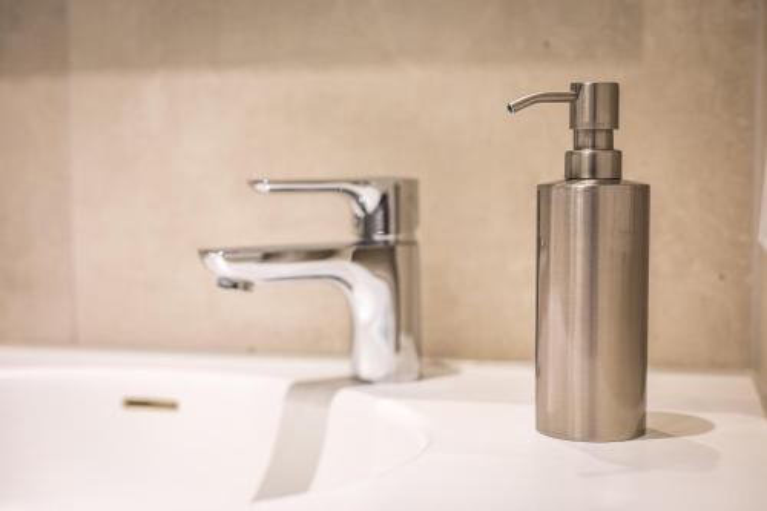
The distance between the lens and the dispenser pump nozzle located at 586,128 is 0.754 metres.
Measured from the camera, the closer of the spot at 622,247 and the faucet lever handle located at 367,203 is the spot at 622,247.
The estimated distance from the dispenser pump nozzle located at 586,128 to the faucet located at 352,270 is 0.195 metres.
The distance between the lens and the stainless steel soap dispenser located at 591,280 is 0.741 metres.
